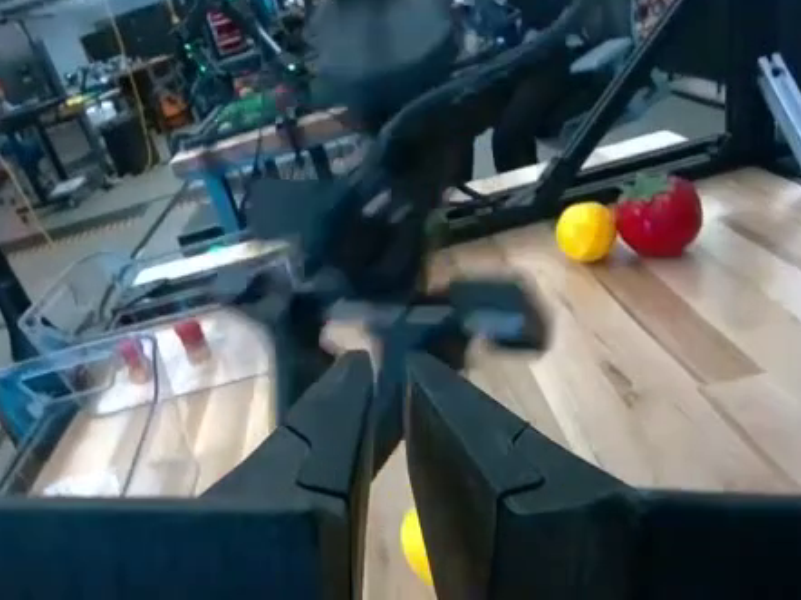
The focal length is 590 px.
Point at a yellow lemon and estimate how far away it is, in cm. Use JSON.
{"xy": [584, 229], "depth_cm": 50.9}
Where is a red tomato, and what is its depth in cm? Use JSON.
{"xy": [656, 207], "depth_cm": 47.6}
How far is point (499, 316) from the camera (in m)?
0.252
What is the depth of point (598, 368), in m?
0.401
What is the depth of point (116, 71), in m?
4.783
